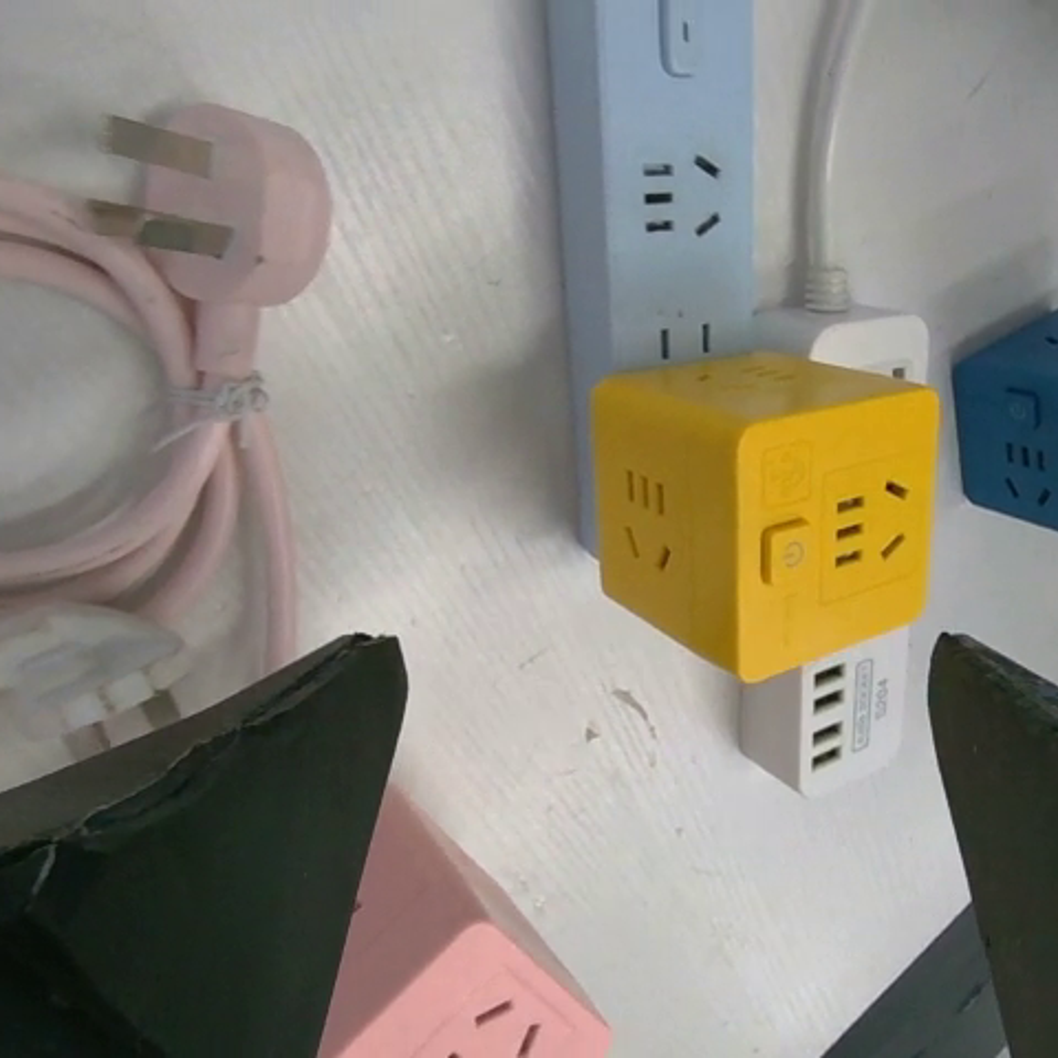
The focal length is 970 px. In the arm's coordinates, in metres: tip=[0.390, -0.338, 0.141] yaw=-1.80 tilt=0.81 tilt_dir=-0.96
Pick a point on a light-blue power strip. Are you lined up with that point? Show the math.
Light-blue power strip: at (657, 133)
Going straight down, the gripper lands at: (370, 501)
Offset right in the image ≈ 0.065 m
Offset up in the image ≈ 0.088 m
Image right, in the arm's axes = (cos(yaw), sin(yaw)) = (cos(-1.80), sin(-1.80)) = (-0.227, -0.974)
Image up, in the arm's axes = (-sin(yaw), cos(yaw)) = (0.974, -0.227)
Move = offset right × image right + offset up × image up = 0.065 × (-0.227, -0.974) + 0.088 × (0.974, -0.227) = (0.071, -0.083) m
Goal = tip + move = (0.390, -0.338) + (0.071, -0.083) = (0.461, -0.421) m
Length of the move = √(0.071² + (-0.083)²) = 0.109 m
Lined up (within 0.02 m)? 0.109 ≥ 0.02, so no
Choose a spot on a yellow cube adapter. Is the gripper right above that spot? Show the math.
Yellow cube adapter: at (759, 519)
Going straight down, the gripper lands at: (370, 501)
Offset right in the image ≈ 0.052 m
Offset up in the image ≈ 0.008 m
Image right, in the arm's axes = (cos(yaw), sin(yaw)) = (cos(-1.80), sin(-1.80)) = (-0.227, -0.974)
Image up, in the arm's axes = (-sin(yaw), cos(yaw)) = (0.974, -0.227)
Move = offset right × image right + offset up × image up = 0.052 × (-0.227, -0.974) + 0.008 × (0.974, -0.227) = (-0.004, -0.052) m
Goal = tip + move = (0.390, -0.338) + (-0.004, -0.052) = (0.386, -0.390) m
Length of the move = √((-0.004)² + (-0.052)²) = 0.052 m
Lined up (within 0.02 m)? 0.052 ≥ 0.02, so no
